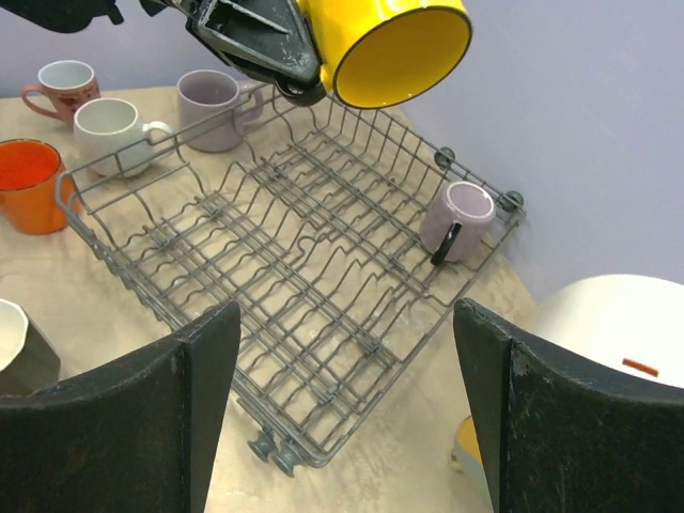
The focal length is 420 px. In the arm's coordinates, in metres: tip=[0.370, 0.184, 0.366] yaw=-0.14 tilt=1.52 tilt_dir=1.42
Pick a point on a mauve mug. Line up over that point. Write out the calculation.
Mauve mug: pixel (462, 213)
Where the gripper would land: (292, 456)
Offset right in the picture ~ 0.199 m
Offset up in the picture ~ 0.304 m
Picture right, in the arm's axes = (cos(yaw), sin(yaw)) = (cos(-0.14), sin(-0.14)) = (0.990, -0.140)
Picture up, in the arm's axes = (-sin(yaw), cos(yaw)) = (0.140, 0.990)
Move = offset right * picture right + offset up * picture up = 0.199 * (0.990, -0.140) + 0.304 * (0.140, 0.990) = (0.240, 0.273) m
New position = tip + move = (0.370, 0.184) + (0.240, 0.273) = (0.610, 0.457) m
Distance to move = sqrt(0.240**2 + 0.273**2) = 0.363 m
Lined up before the move (within 0.02 m)? 0.363 >= 0.02, so no
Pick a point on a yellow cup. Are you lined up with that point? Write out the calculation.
Yellow cup: pixel (386, 50)
Where the gripper would land: (292, 456)
Offset right in the picture ~ 0.029 m
Offset up in the picture ~ 0.209 m
Picture right, in the arm's axes = (cos(yaw), sin(yaw)) = (cos(-0.14), sin(-0.14)) = (0.990, -0.140)
Picture up, in the arm's axes = (-sin(yaw), cos(yaw)) = (0.140, 0.990)
Move = offset right * picture right + offset up * picture up = 0.029 * (0.990, -0.140) + 0.209 * (0.140, 0.990) = (0.058, 0.203) m
New position = tip + move = (0.370, 0.184) + (0.058, 0.203) = (0.428, 0.387) m
Distance to move = sqrt(0.058**2 + 0.203**2) = 0.211 m
Lined up (within 0.02 m)? 0.211 >= 0.02, so no
